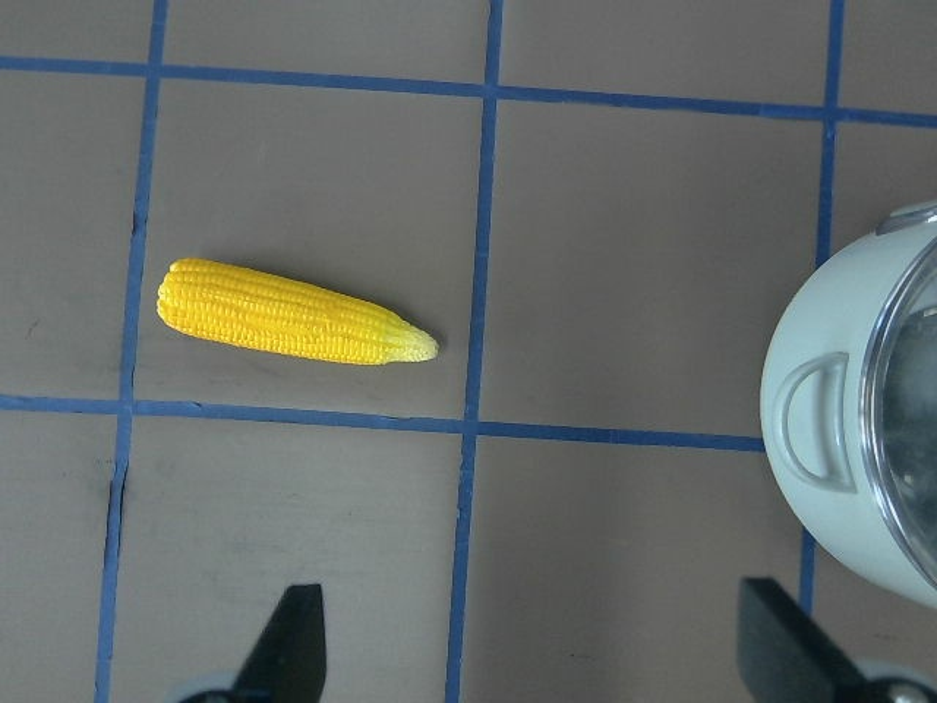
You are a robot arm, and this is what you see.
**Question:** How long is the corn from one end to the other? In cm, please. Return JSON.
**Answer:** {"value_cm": 18.3}

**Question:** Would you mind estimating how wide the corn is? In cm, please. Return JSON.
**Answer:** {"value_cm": 4.9}

